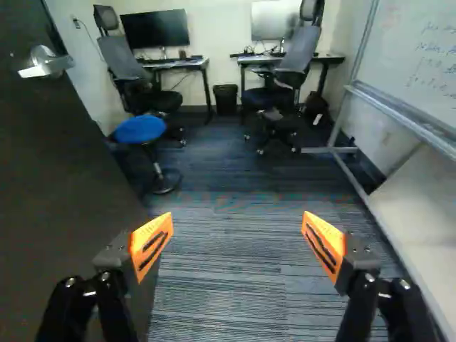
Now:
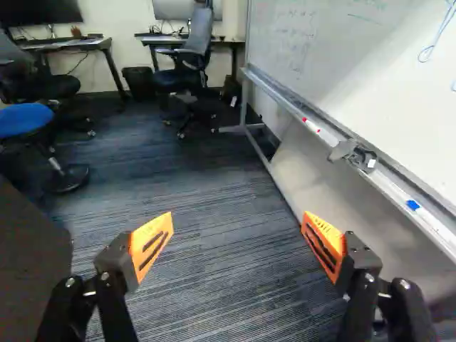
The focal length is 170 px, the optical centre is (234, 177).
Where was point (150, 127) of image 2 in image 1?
[231, 141]
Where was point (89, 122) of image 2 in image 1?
[181, 131]
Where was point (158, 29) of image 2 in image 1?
[251, 49]
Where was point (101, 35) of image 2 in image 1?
[201, 57]
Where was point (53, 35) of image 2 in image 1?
[164, 56]
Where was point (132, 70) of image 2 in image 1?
[220, 88]
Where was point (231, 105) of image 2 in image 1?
[314, 124]
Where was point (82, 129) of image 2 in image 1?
[174, 137]
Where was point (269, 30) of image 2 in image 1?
[403, 46]
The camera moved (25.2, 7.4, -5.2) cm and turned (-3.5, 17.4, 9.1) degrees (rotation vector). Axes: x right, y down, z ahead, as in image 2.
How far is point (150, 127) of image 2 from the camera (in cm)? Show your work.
Same point in image 1: (231, 141)
Lens distortion: small
Without the rotation = (231, 141) rotated by (3.5, -17.4, -9.1) degrees = (170, 133)
Shift in x = 170 - 150 = 20 px
Pixels from centre = 170 - 234 = -64 px
Depth = (focal length * move right - pixels from centre * move ahead) / shift = (170 * 25.2 - (-64) * (-5.2)) / 20 = (4284 - 332.8) / 20 = 3951.2 / 20 = 197.6 cm
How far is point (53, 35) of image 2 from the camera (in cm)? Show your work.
Same point in image 1: (164, 56)
Lens distortion: too large to triangulate
Estimated depth ≈ 191.8 cm
